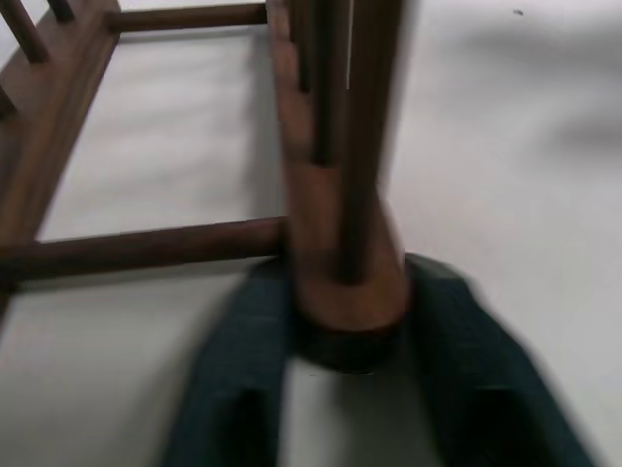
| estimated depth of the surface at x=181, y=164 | 5.4 inches |
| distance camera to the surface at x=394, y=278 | 3.5 inches |
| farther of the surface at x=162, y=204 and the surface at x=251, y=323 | the surface at x=162, y=204 |
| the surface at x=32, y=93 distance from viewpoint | 6.3 inches |
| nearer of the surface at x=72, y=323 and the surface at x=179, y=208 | the surface at x=72, y=323 |
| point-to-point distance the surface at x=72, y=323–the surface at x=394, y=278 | 3.2 inches |
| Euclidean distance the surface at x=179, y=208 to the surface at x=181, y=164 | 0.9 inches |
